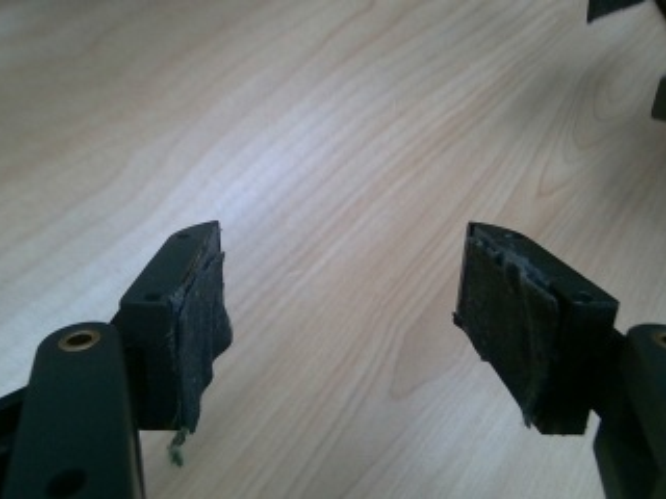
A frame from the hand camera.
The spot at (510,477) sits 6.7 in from the camera.
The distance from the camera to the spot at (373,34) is 9.0 in.
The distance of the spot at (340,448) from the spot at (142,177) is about 4.7 in.
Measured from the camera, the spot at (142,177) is 6.3 in away.
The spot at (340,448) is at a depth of 6.0 in.
